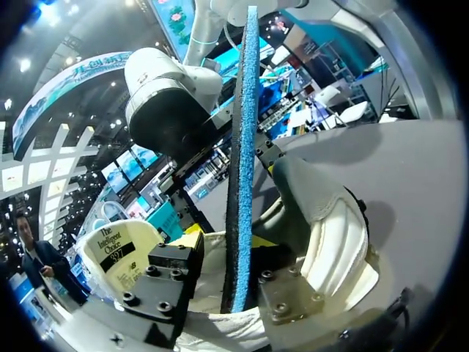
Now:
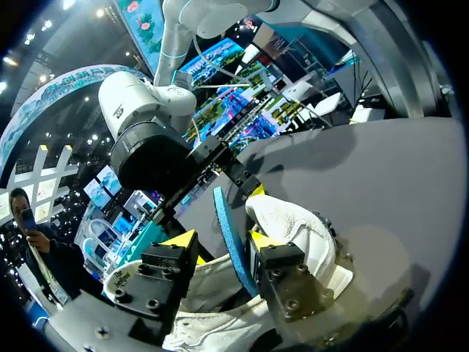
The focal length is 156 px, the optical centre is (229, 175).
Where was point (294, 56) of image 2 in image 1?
[325, 61]
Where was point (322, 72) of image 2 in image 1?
[351, 80]
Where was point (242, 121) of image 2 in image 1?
[267, 120]
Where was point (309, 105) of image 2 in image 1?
[336, 112]
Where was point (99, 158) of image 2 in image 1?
[120, 142]
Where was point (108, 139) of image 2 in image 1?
hidden
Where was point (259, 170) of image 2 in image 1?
hidden
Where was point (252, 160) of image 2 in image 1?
hidden
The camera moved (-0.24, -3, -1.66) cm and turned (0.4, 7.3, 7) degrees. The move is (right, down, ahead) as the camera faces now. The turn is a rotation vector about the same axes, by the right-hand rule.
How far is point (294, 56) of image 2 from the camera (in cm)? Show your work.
Same point in image 1: (325, 61)
Lens distortion: too large to triangulate
Depth: about 157.9 cm
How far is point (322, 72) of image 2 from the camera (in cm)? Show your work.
Same point in image 1: (351, 80)
Lens distortion: too large to triangulate
Depth: about 147.2 cm
